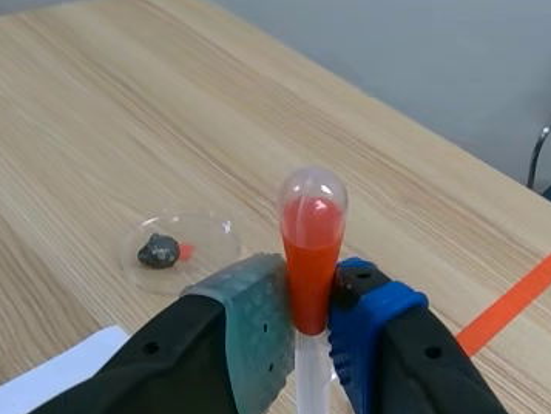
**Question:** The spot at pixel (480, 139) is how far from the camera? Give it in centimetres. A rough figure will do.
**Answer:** 121cm

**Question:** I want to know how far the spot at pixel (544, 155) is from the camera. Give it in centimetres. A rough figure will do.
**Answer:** 115cm

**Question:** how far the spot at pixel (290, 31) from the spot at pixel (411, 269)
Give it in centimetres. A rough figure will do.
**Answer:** 84cm

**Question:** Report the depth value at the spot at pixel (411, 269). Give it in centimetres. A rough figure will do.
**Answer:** 48cm

